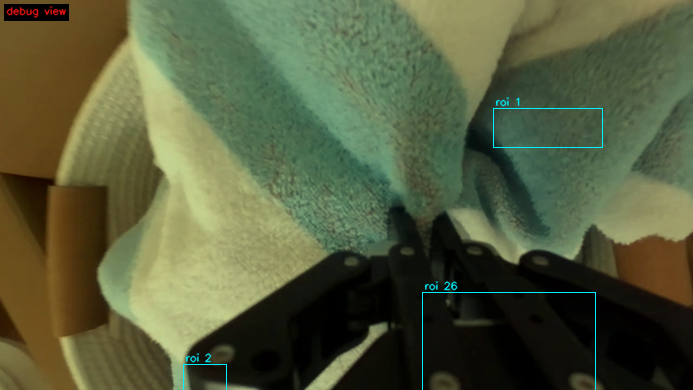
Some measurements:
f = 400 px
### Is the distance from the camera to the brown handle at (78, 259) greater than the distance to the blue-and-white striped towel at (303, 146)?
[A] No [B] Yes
B

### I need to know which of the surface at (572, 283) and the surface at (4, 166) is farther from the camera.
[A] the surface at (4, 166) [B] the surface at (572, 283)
A

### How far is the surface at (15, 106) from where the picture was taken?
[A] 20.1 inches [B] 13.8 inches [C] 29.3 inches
B

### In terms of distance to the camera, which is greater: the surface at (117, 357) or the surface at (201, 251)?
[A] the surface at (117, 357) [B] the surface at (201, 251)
A

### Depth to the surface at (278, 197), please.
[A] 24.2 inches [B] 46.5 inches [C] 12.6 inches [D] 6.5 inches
D

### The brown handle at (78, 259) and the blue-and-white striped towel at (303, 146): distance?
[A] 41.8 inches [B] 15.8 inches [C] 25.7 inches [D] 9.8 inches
D

